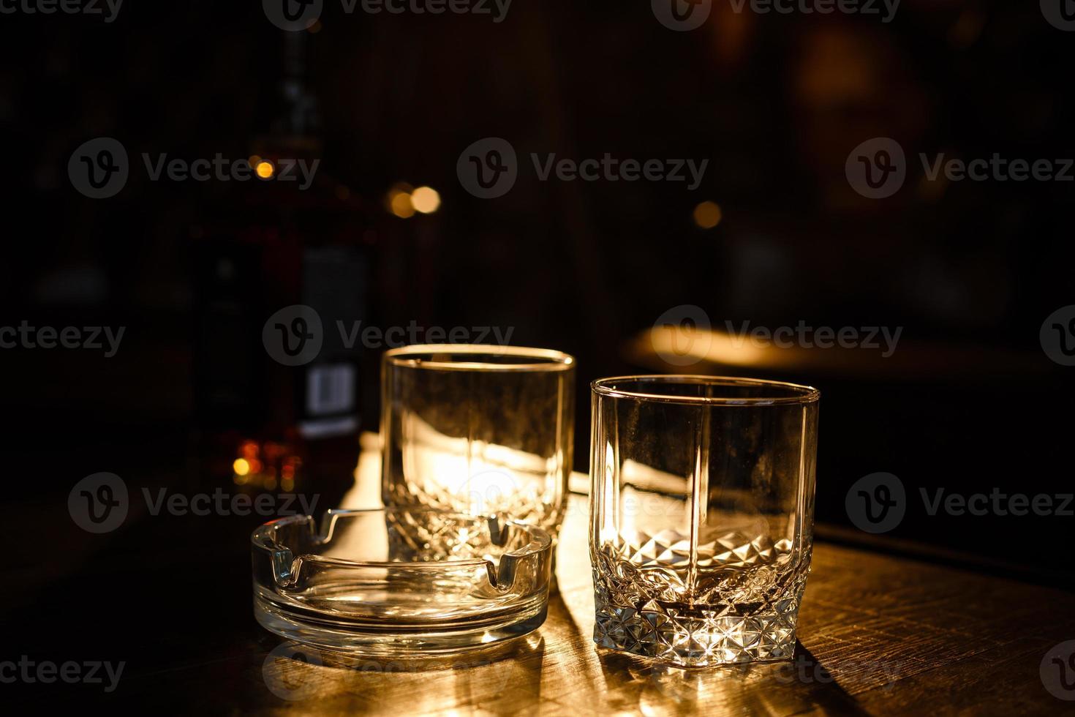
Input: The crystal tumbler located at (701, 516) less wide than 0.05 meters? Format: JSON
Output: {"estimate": false}
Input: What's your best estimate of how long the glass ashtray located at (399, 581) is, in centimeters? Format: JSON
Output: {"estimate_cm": 10.5}
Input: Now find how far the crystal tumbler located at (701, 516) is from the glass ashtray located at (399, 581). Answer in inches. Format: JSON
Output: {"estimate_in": 4.9}
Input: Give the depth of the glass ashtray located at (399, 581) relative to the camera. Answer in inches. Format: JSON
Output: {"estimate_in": 24.5}
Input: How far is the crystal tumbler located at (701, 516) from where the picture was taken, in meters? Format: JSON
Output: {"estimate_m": 0.566}
